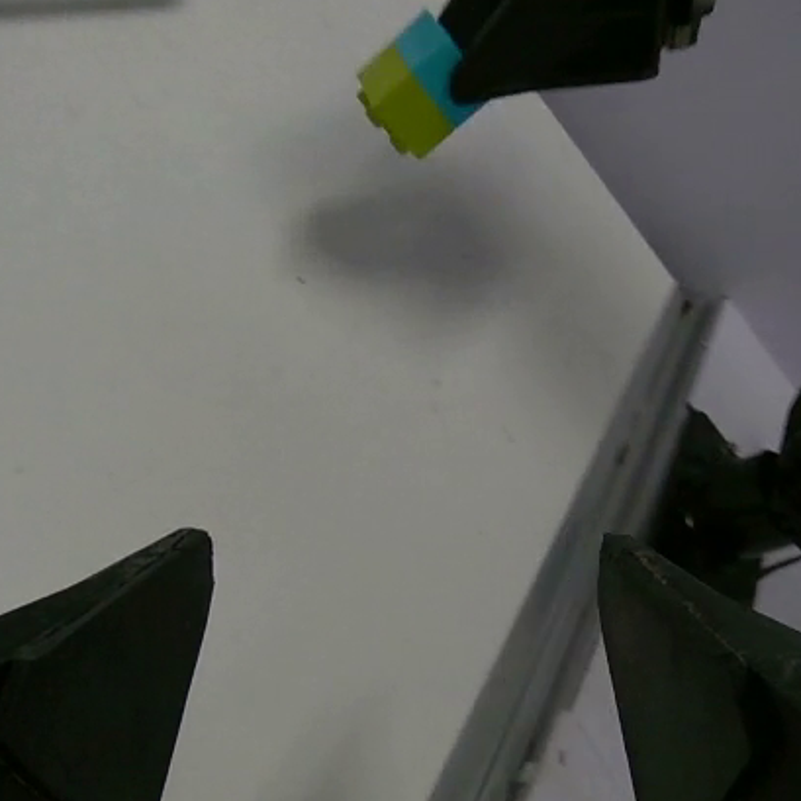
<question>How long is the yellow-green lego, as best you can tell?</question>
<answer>4.3 centimetres</answer>
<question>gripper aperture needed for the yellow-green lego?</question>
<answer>2.3 centimetres</answer>
